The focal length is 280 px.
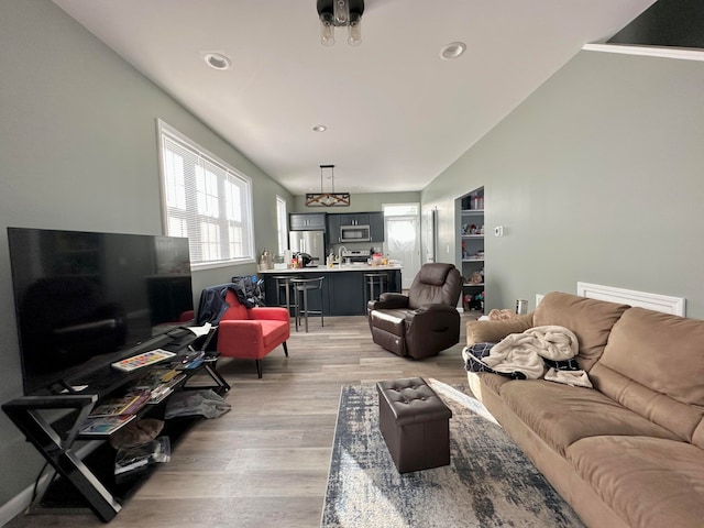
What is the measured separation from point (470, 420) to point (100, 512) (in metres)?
2.17

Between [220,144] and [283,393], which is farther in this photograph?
[220,144]

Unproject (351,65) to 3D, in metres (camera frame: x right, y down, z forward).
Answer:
(0.00, -1.62, 2.29)

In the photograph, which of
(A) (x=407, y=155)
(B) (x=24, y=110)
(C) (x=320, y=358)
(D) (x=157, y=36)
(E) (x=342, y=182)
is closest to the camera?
(B) (x=24, y=110)

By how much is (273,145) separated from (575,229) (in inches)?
147

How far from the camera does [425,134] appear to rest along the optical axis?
3.83m

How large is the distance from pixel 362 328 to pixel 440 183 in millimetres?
3579

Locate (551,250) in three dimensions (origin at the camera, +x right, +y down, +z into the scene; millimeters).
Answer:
(1910, -132, 2693)

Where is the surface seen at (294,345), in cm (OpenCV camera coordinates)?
(-78, 110, 379)

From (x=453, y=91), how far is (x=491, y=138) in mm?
1301

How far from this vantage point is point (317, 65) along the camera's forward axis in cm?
228

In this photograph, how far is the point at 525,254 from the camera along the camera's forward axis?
3115 millimetres

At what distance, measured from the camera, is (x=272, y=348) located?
2.98 metres

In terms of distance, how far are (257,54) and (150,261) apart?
5.74 feet

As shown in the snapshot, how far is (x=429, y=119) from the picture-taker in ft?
11.0

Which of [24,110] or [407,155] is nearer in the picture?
[24,110]

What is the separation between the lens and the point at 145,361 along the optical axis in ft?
5.92

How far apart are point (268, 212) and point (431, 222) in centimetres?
356

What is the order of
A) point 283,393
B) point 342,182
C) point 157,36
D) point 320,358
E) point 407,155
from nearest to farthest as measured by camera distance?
point 157,36 → point 283,393 → point 320,358 → point 407,155 → point 342,182

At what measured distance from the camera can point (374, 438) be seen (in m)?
1.88

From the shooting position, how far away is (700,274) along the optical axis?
5.12 ft

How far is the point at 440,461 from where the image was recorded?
158 cm

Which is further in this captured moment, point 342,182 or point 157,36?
point 342,182
